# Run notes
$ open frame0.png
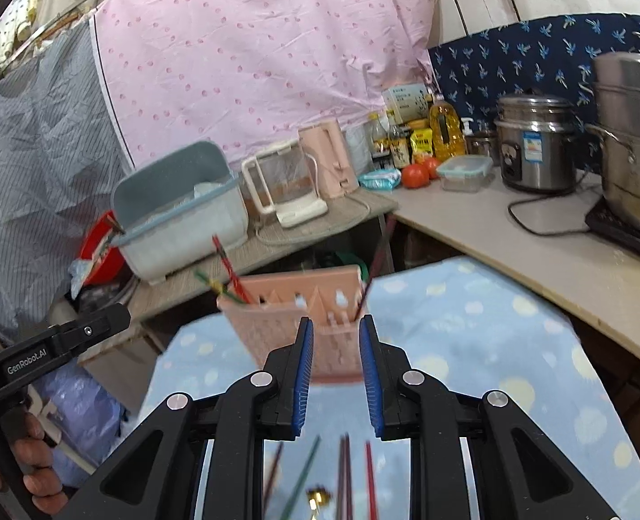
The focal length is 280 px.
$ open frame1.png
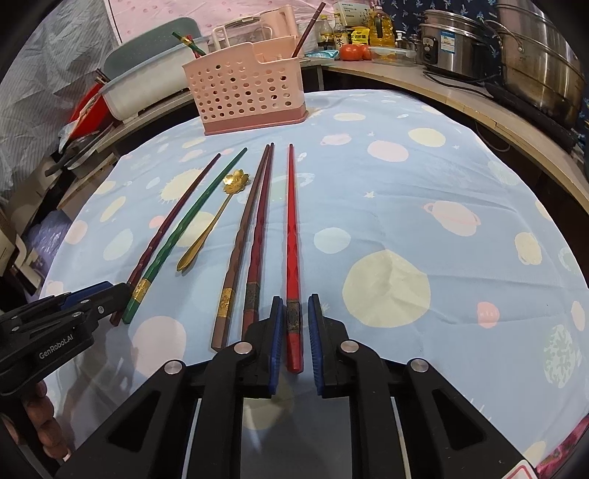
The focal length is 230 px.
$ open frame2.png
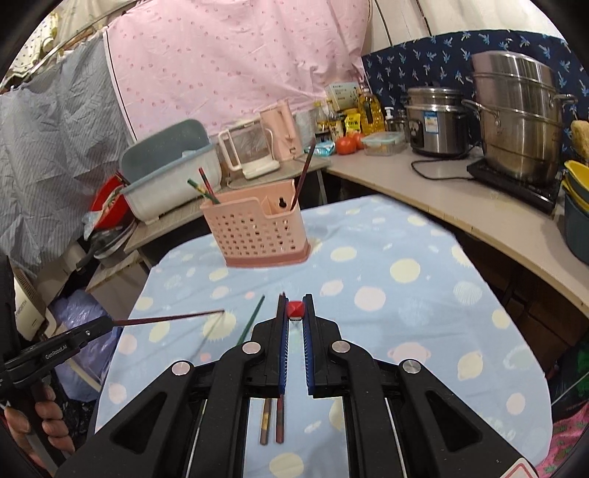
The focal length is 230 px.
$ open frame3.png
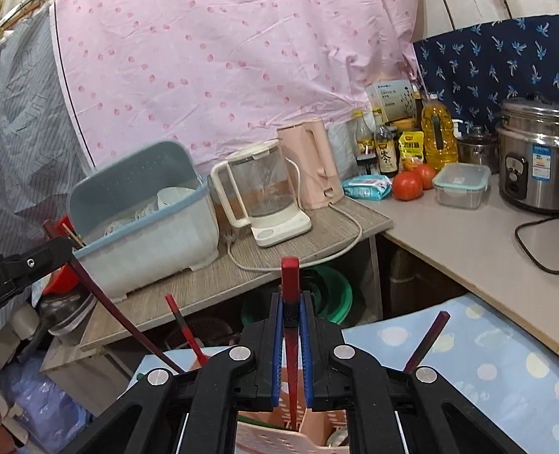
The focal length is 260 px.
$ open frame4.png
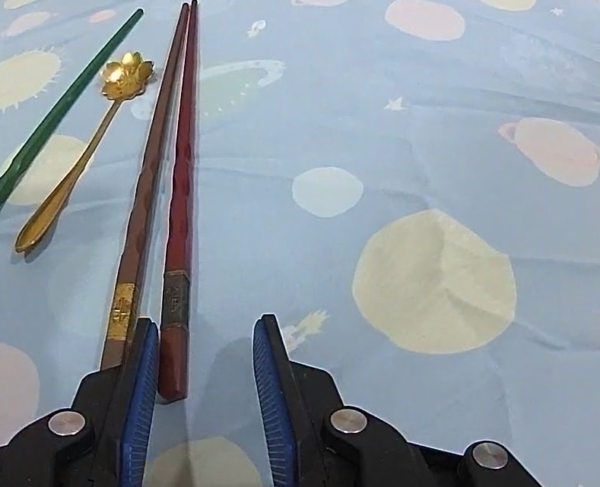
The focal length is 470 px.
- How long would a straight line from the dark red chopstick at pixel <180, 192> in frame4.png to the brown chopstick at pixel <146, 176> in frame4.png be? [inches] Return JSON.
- {"estimate_in": 0.7}
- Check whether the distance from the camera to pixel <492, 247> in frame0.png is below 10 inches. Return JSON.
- {"estimate": false}
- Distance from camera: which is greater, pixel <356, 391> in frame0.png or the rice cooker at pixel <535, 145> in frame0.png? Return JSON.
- {"estimate": "rice cooker at pixel <535, 145> in frame0.png"}
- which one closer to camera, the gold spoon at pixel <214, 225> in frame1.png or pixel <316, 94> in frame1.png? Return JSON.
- {"estimate": "gold spoon at pixel <214, 225> in frame1.png"}
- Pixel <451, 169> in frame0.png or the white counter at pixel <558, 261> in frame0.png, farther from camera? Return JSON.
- {"estimate": "pixel <451, 169> in frame0.png"}
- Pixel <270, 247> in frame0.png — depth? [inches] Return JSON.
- {"estimate_in": 27.1}
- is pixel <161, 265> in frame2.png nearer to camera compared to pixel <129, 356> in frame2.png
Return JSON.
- {"estimate": false}
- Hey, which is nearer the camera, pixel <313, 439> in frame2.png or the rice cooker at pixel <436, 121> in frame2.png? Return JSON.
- {"estimate": "pixel <313, 439> in frame2.png"}
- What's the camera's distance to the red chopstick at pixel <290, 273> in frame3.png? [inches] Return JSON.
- {"estimate_in": 4.3}
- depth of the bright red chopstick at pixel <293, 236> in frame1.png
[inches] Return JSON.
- {"estimate_in": 6.3}
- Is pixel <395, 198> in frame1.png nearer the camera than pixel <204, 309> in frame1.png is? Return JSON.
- {"estimate": false}
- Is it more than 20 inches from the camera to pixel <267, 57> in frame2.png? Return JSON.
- {"estimate": true}
